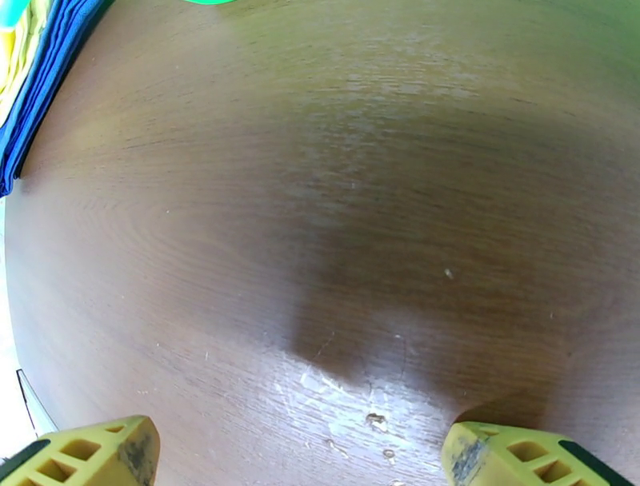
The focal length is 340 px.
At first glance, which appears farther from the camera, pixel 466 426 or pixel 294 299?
pixel 294 299

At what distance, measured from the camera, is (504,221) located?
0.241 feet

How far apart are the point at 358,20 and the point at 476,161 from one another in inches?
2.24

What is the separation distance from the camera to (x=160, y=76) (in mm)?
124

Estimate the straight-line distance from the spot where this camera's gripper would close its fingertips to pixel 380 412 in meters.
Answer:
0.019

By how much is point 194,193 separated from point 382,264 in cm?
7.5

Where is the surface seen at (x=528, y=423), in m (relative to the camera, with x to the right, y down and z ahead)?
(0.062, 0.046, 0.074)

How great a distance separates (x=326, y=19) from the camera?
0.086m

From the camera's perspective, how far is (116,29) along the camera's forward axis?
0.145 meters

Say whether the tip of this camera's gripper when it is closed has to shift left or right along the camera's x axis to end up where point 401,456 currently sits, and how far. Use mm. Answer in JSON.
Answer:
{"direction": "right", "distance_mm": 26}

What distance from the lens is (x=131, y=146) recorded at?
5.40 inches

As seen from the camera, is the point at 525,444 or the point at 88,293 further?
the point at 88,293

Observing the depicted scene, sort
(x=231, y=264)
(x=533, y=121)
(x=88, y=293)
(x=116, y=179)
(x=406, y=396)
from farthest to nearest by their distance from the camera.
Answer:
(x=88, y=293)
(x=116, y=179)
(x=231, y=264)
(x=406, y=396)
(x=533, y=121)

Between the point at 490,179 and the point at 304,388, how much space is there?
3.36 inches

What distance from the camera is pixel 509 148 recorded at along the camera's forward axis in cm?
7.0

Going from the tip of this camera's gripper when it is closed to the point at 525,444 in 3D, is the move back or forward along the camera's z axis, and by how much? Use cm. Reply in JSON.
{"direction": "back", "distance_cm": 2.3}

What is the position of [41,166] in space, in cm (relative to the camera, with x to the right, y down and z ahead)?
(-25.2, -9.0, 21.6)

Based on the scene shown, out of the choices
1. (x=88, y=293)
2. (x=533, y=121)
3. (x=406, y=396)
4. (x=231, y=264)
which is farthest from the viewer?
(x=88, y=293)

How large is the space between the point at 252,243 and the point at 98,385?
0.184 metres

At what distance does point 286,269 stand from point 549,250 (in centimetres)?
7.7

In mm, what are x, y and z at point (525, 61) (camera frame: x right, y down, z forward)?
(57, -55, 62)

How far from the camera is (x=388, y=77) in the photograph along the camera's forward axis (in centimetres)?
8.1

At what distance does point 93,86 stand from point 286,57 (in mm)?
159

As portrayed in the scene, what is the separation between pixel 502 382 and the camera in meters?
0.077

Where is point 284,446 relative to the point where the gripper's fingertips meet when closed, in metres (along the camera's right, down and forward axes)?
(-0.014, 0.021, 0.025)

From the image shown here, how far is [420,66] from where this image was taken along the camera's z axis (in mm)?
77
